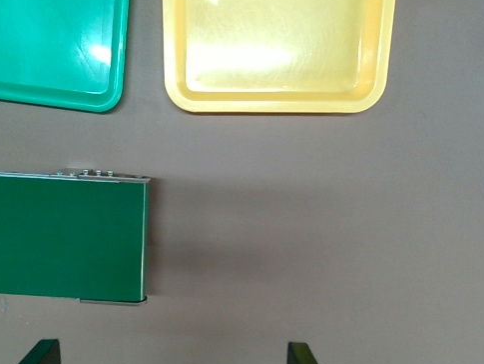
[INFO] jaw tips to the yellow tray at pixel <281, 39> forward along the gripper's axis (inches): 13
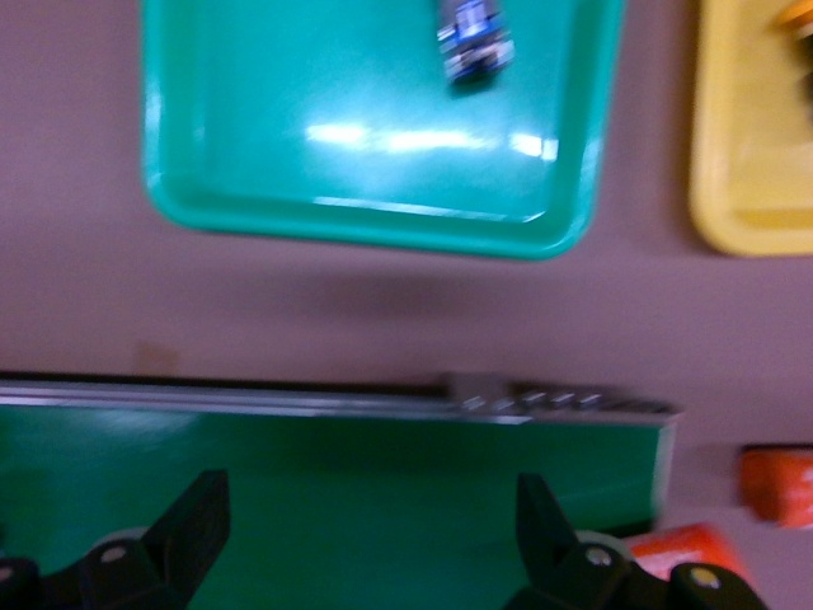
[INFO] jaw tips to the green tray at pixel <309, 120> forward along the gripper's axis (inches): 6
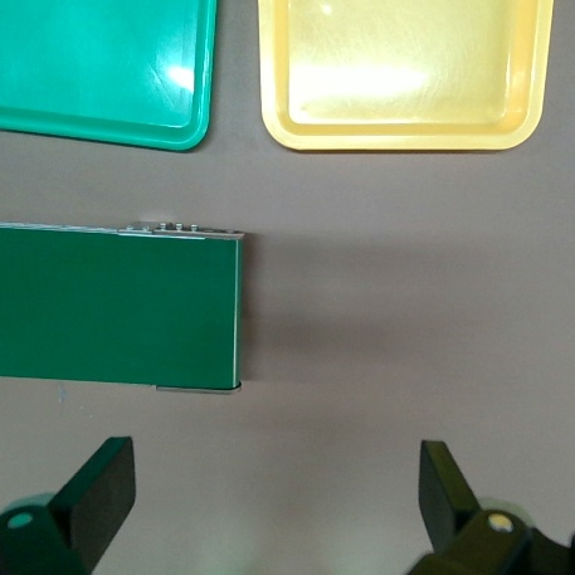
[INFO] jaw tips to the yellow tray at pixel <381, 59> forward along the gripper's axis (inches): 13
